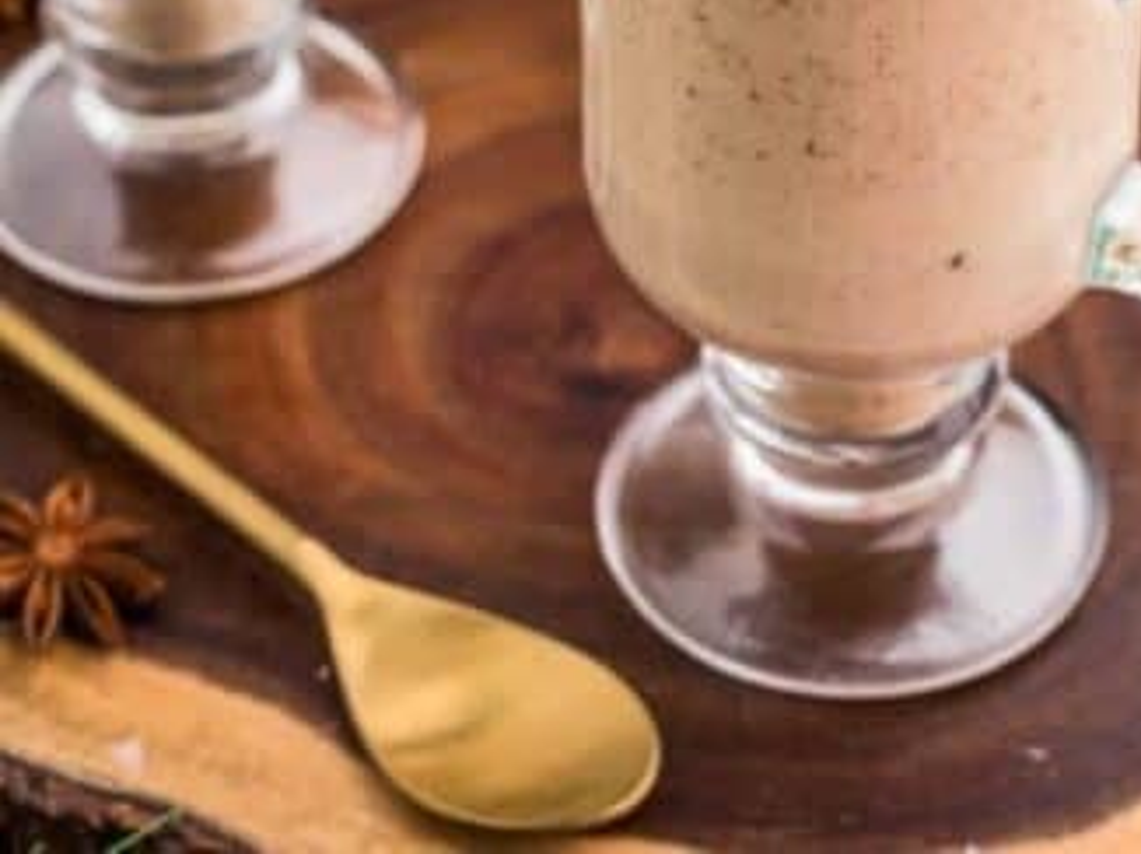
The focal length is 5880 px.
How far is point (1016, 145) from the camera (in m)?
0.706
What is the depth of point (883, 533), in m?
0.773
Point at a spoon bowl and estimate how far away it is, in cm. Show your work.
Location: (481, 708)
Edges: (306, 579), (642, 799)
Size in the image = √((642 - 306)² + (799 - 579)²) = 402 px
True size ≈ 5.0 cm
Distance = focal length × true size / size in the image = 5880 × 5.0 / 402 = 73.1 cm
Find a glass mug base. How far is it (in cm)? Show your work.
Location: (852, 533)
Edges: (600, 526), (1104, 540)
Size in the image = √((1104 - 600)² + (540 - 526)²) = 504 px
True size ≈ 6.6 cm
Distance = focal length × true size / size in the image = 5880 × 6.6 / 504 = 77.0 cm
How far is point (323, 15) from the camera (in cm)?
86.6
